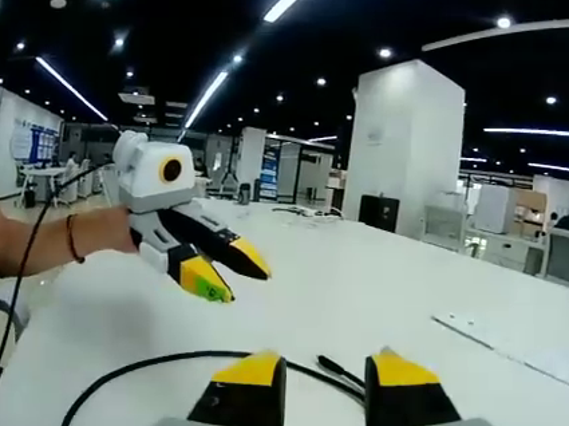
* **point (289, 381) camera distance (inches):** 9.4
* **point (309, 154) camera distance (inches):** 194.9
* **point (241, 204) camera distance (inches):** 66.6
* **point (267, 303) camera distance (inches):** 16.5
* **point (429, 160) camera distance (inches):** 106.7
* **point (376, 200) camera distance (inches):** 107.5
